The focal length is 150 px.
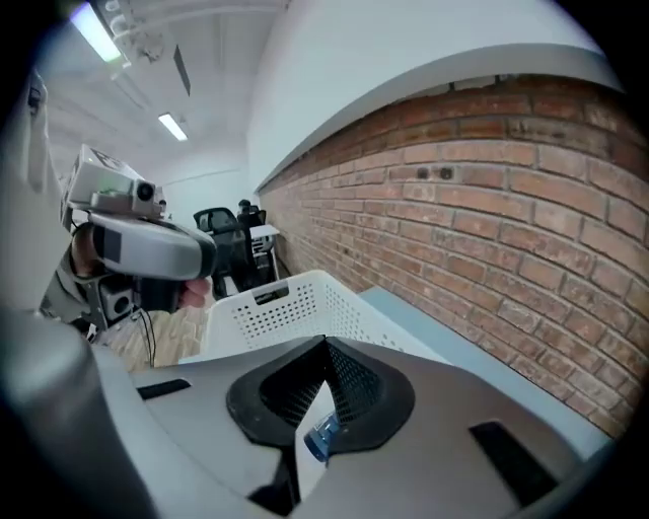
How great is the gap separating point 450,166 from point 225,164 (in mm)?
4631

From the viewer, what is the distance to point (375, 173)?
514mm

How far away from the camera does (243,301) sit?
29.1 cm

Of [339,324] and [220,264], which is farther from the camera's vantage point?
[220,264]

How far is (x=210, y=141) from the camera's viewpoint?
8.985ft

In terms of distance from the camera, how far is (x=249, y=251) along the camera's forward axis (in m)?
1.046

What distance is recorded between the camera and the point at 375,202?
1.821 ft

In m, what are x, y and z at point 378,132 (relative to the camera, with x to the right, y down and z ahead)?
(0.191, -0.459, 0.432)

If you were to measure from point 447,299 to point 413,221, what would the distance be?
26.5 centimetres

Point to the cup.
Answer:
(321, 437)

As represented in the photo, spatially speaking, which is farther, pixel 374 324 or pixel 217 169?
pixel 217 169

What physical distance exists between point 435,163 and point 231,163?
14.930ft

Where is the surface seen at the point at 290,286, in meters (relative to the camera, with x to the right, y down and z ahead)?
(-0.077, 0.056, 0.338)

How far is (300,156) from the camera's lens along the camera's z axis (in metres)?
1.005

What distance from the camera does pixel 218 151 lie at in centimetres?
293.8

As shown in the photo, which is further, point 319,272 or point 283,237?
point 283,237

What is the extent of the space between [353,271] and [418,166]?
0.561m

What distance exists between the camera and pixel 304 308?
37.1cm
